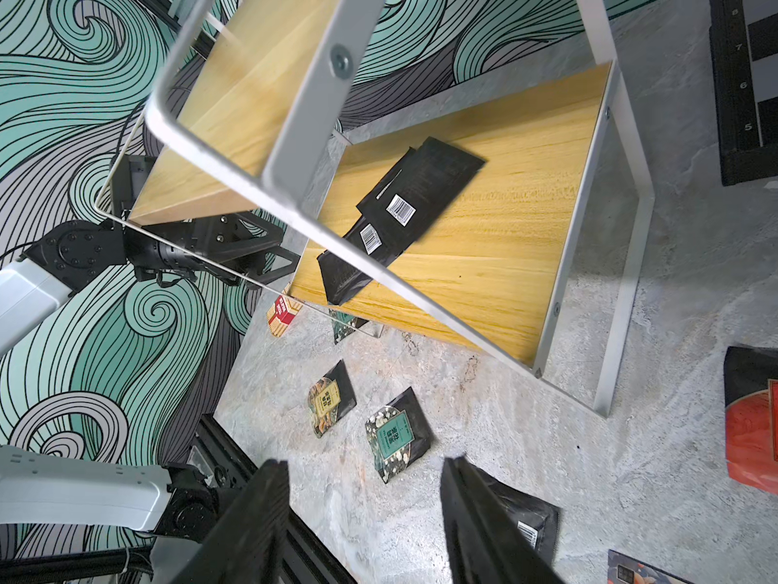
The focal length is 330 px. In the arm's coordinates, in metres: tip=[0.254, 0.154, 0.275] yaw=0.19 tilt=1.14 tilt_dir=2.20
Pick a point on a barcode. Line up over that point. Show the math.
Barcode: pixel (399, 209)
Going straight down, the gripper lands at: (581, 481)
Offset right in the picture ~ -0.051 m
Offset up in the picture ~ 0.194 m
Picture right, in the arm's axes = (cos(yaw), sin(yaw)) = (cos(0.19), sin(0.19)) = (0.982, 0.189)
Picture up, in the arm's axes = (-sin(yaw), cos(yaw)) = (-0.189, 0.982)
Move = offset right * picture right + offset up * picture up = -0.051 * (0.982, 0.189) + 0.194 * (-0.189, 0.982) = (-0.087, 0.181) m
Target = tip + move = (0.254, 0.154) + (-0.087, 0.181) = (0.167, 0.335) m
Distance to move = sqrt((-0.087)**2 + 0.181**2) = 0.201 m
Already lined up (within 0.02 m)? 0.201 >= 0.02, so no
